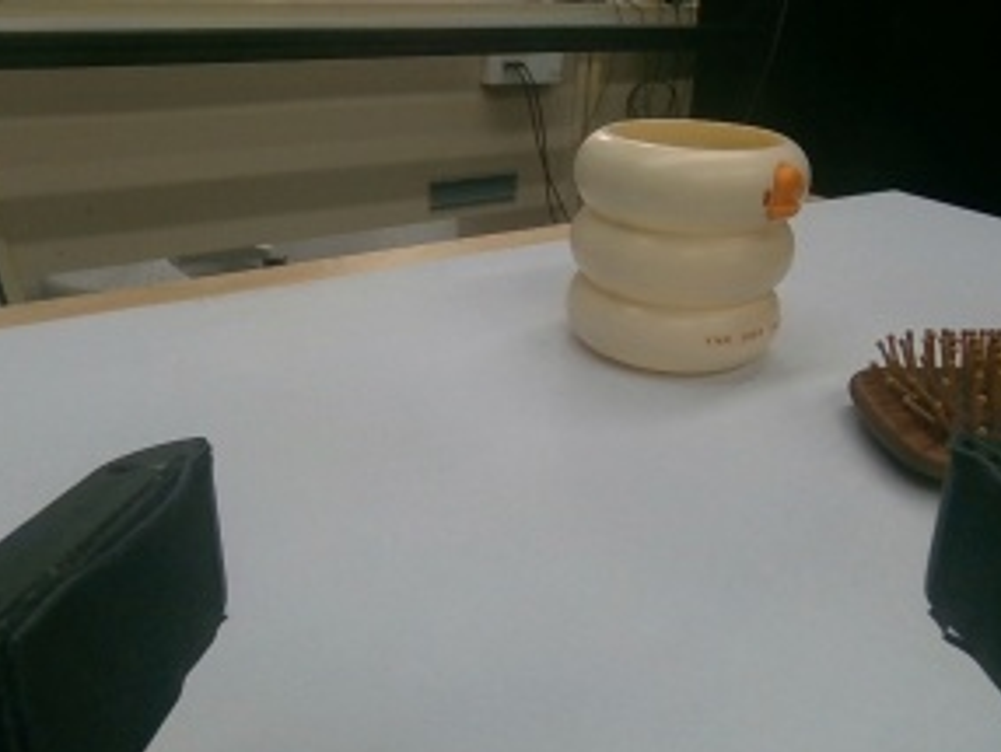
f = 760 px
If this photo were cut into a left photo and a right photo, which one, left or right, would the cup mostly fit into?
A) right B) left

A

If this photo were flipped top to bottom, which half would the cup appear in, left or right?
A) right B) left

A

